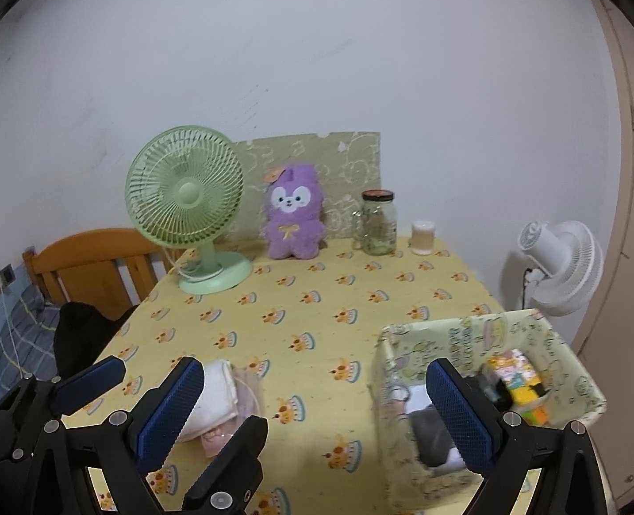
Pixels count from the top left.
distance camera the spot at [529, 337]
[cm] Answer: 23.2
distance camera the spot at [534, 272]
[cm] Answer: 57.7
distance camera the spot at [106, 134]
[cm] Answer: 58.0
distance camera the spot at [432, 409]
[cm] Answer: 20.3
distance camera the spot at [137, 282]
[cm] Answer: 76.0
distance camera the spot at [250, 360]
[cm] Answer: 34.4
